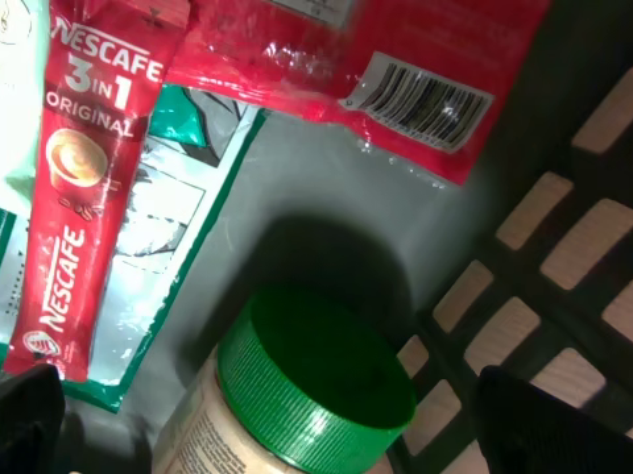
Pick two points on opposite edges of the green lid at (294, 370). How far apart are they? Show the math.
True size ≈ 6.5 cm
Opposite edges: (235, 326), (390, 442)
Apparent size = √((390 − 235)² + (442 − 326)²) = 194 px
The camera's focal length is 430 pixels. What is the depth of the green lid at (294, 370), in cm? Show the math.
Distance = focal length × true size / apparent size = 430 × 6.5 / 194 = 14.4 cm
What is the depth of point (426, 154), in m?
0.148
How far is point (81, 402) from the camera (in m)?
0.204
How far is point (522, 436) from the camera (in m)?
0.077
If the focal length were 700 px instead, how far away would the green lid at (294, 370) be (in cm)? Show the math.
Distance = focal length × true size / apparent size = 700 × 6.5 / 194 = 23.5 cm
